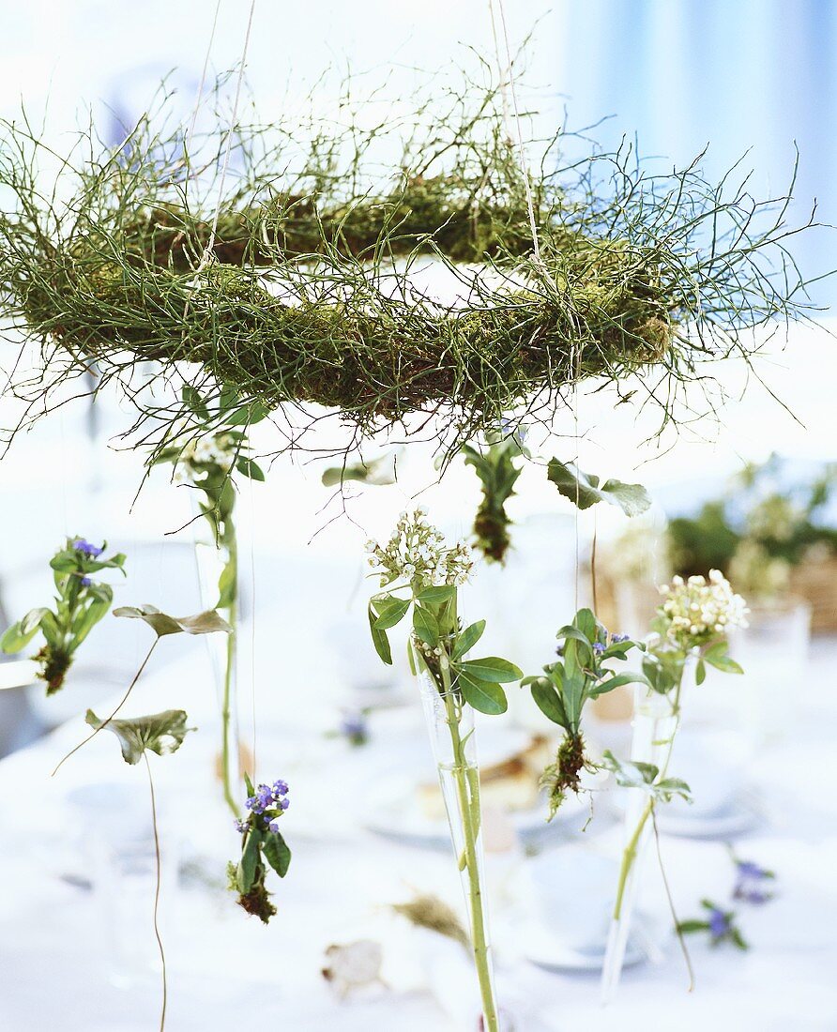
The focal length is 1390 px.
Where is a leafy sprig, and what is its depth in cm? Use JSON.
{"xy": [576, 693], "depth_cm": 80.5}
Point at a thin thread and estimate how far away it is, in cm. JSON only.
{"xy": [251, 613], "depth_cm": 87.4}
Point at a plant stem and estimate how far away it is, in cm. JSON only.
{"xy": [646, 811], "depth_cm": 89.3}
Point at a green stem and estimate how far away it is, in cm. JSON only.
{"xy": [229, 689], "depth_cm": 96.6}
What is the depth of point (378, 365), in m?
0.729
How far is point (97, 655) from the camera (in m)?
1.431
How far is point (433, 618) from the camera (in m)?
0.773
